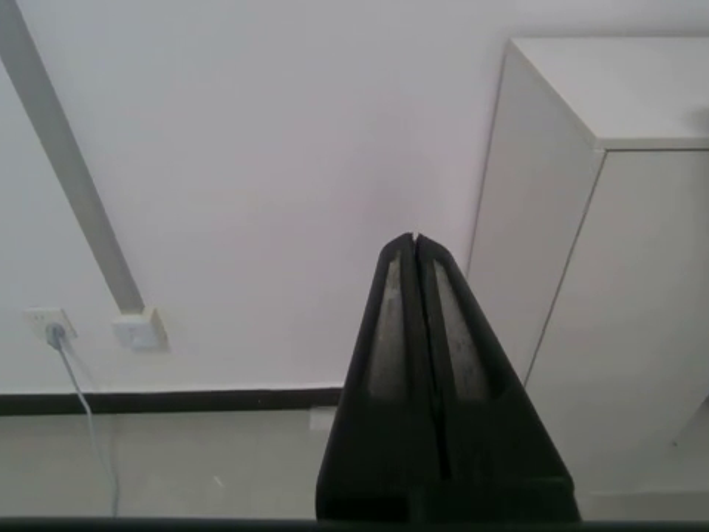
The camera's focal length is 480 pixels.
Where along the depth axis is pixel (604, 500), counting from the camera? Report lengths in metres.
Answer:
Approximately 0.763 metres.
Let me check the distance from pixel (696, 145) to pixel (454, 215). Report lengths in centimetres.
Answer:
I get 35.9 centimetres.
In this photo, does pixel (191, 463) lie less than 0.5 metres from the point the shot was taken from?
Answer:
nope
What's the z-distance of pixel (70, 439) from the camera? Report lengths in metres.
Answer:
The depth is 0.935 metres.
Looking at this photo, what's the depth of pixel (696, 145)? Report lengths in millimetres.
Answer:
Pixel (696, 145) sits about 323 millimetres away.
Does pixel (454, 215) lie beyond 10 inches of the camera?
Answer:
yep
